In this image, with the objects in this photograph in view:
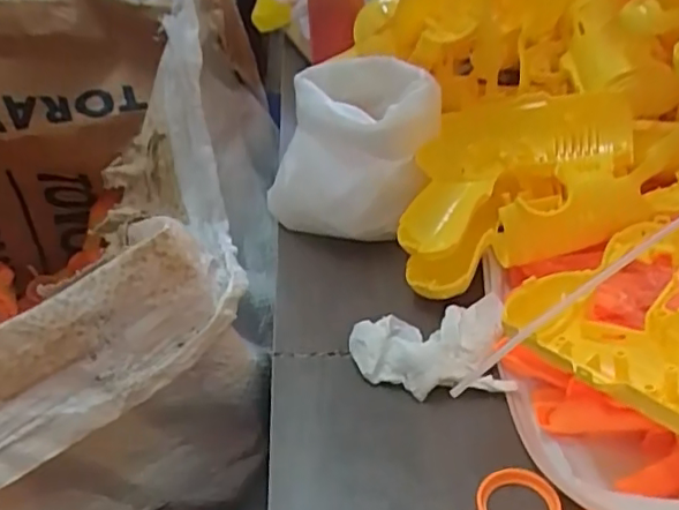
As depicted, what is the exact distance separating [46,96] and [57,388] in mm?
368

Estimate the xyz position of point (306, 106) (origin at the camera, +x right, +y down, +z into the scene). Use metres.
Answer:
(-0.023, -0.101, 0.469)

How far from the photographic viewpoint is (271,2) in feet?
2.66

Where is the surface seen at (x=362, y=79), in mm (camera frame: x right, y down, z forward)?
(17, -132, 515)

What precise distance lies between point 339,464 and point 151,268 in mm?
132

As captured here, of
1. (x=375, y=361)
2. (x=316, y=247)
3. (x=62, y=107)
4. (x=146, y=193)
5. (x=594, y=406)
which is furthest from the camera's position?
(x=62, y=107)

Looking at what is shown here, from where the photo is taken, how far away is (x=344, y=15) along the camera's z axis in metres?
0.64

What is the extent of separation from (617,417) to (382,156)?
0.20 metres

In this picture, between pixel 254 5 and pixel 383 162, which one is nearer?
pixel 383 162

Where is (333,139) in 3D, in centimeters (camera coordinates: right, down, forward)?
(-0.4, -7.4, 43.7)

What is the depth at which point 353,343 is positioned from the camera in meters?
0.38

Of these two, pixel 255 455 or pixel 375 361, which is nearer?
pixel 375 361

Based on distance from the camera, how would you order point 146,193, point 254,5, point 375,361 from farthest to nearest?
point 254,5 → point 146,193 → point 375,361

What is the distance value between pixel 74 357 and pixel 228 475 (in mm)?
119

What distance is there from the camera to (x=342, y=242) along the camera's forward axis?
47.5 cm

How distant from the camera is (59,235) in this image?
2.405 ft

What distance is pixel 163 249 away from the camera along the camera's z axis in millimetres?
345

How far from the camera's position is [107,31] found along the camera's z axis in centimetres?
65.2

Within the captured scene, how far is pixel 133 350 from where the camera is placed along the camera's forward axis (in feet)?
1.13

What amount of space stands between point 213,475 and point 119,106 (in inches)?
14.70

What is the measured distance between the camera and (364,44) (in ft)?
1.91

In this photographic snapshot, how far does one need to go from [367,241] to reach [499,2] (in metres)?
0.23

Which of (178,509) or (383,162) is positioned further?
(383,162)
